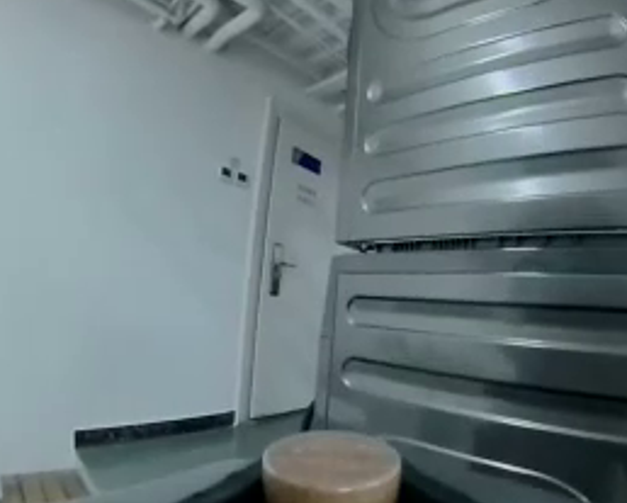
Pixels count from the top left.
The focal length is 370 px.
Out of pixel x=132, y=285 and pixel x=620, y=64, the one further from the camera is pixel x=132, y=285.
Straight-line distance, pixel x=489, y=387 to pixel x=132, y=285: 1689 millimetres.
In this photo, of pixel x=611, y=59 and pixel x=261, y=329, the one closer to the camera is pixel x=611, y=59.
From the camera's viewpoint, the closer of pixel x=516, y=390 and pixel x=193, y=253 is pixel x=516, y=390.
